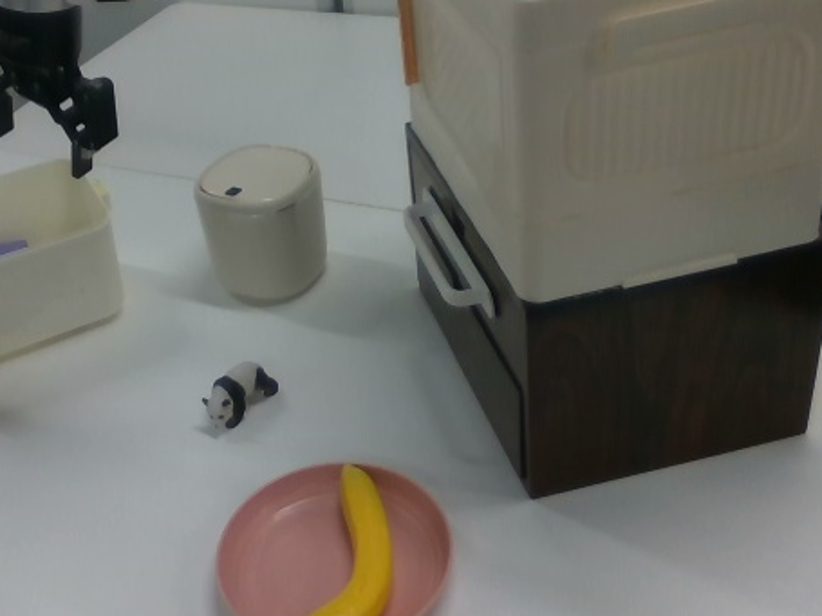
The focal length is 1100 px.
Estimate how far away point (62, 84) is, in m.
0.921
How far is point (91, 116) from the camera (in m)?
0.922
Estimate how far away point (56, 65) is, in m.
0.907
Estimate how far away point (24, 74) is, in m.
0.939
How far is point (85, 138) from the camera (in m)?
0.949
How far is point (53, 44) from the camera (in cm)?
89.1
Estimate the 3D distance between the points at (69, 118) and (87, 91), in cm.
4.5
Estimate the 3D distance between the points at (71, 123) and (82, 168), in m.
0.049
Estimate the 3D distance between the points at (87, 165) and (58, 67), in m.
0.098
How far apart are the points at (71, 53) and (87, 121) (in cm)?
5.8
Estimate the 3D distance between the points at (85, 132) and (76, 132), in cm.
1.3
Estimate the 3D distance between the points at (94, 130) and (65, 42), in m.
0.078
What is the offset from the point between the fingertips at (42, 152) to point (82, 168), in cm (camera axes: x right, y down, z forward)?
4.2, 1.7, -2.9
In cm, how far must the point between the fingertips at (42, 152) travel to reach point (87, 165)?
5.8
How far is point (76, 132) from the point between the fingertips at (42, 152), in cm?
7.3
